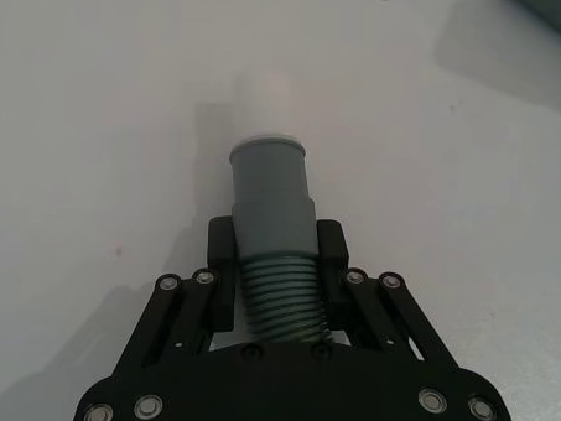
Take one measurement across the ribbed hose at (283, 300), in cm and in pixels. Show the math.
True size ≈ 2.2 cm
Endpoints: (245, 307), (320, 295)
Apparent size = √((320 - 245)² + (307 - 295)²) = 76 px
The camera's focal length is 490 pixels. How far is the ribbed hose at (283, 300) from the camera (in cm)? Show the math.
Distance = focal length · true size / apparent size = 490 · 2.2 / 76 = 14.2 cm
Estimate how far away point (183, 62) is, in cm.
18.4
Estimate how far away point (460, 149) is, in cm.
18.4
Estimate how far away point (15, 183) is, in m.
0.158
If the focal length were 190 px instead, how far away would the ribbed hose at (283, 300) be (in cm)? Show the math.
Distance = focal length · true size / apparent size = 190 · 2.2 / 76 = 5.5 cm
